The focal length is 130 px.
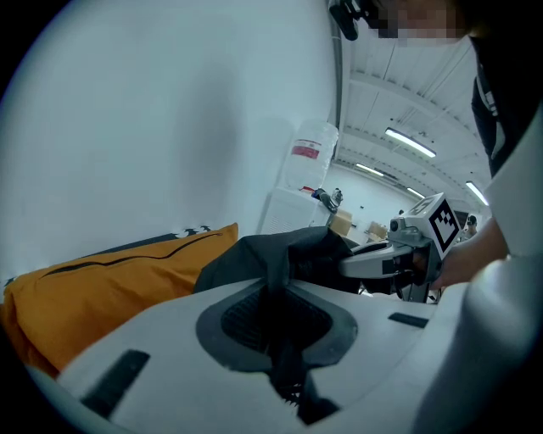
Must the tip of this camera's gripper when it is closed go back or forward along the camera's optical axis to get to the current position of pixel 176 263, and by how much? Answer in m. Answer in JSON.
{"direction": "forward", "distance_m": 0.118}

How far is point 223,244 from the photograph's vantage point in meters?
0.344

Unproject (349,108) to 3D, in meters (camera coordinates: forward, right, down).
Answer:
(2.035, 1.705, -2.347)

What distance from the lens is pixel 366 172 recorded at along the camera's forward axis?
477.6 cm

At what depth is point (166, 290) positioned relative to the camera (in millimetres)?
184

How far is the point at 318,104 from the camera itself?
41.83 inches

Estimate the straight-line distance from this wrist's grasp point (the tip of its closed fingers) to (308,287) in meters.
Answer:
0.029

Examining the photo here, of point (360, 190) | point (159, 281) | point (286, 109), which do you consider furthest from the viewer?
point (360, 190)

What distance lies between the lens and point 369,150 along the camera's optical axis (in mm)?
3350

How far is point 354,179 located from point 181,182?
21.023 feet

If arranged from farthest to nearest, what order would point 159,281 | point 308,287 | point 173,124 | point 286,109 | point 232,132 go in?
point 286,109, point 232,132, point 173,124, point 159,281, point 308,287

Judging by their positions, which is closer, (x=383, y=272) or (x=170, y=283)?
(x=383, y=272)

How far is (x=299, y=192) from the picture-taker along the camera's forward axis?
0.772 m

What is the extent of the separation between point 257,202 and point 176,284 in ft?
2.031

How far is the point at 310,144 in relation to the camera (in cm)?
67.7

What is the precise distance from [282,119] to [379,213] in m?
6.285

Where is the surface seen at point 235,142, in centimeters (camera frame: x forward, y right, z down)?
(43.7, -13.7, -28.0)

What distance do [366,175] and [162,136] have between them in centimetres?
654.7

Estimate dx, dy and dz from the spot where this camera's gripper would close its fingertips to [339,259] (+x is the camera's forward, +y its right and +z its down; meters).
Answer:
(0.047, 0.084, 0.006)

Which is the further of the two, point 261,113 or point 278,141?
point 278,141

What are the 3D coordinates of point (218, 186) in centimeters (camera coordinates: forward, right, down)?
(45.5, -20.0, -11.5)

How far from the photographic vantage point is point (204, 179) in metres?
0.388

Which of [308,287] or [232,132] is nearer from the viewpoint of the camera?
[308,287]

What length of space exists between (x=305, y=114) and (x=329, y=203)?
3.756ft

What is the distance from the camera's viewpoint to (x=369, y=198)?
4.869m

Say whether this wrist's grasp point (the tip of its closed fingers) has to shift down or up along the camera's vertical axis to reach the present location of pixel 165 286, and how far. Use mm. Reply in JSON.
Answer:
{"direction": "down", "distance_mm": 83}

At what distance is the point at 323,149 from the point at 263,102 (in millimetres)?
431
